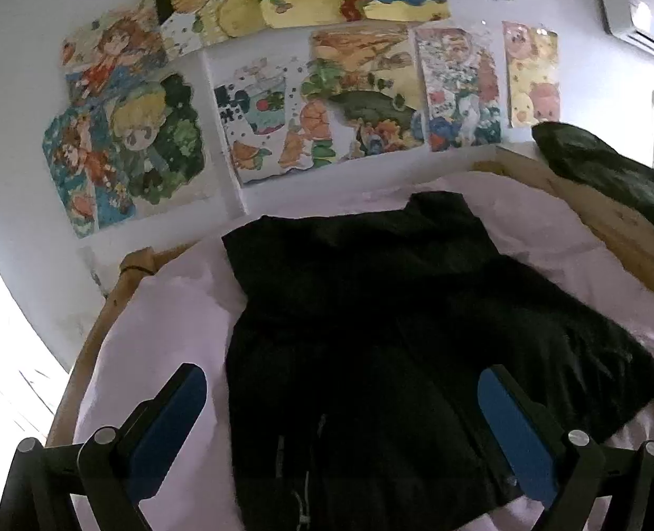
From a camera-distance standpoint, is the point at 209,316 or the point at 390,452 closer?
the point at 390,452

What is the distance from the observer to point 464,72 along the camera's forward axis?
2.449 feet

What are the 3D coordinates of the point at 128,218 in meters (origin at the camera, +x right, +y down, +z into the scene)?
(-0.564, -0.136, 0.787)

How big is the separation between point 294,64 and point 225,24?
0.673ft

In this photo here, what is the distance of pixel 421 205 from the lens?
66.4cm

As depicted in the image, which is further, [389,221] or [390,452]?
[389,221]

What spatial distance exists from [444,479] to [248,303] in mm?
383

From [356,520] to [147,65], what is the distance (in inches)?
36.83

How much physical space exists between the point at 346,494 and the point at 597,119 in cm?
146.5

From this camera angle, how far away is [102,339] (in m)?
0.55

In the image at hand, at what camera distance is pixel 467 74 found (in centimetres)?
75.2

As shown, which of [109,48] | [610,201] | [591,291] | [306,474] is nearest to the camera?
[306,474]

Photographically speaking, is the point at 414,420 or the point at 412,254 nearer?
the point at 414,420

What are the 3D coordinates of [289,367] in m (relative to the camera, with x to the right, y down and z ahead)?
(-0.047, 0.125, 0.384)

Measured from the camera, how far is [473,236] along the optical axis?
571 mm

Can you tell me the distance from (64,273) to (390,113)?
1.13m

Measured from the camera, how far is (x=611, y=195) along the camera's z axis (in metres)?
0.47

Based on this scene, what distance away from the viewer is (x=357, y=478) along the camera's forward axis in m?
0.23

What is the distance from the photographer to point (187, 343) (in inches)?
17.31

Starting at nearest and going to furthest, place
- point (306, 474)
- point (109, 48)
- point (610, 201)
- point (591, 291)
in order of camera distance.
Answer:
point (306, 474), point (591, 291), point (610, 201), point (109, 48)

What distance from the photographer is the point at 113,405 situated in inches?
13.31

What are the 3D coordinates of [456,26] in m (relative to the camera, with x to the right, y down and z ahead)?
(0.355, -0.679, 0.672)

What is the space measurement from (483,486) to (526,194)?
0.63 metres
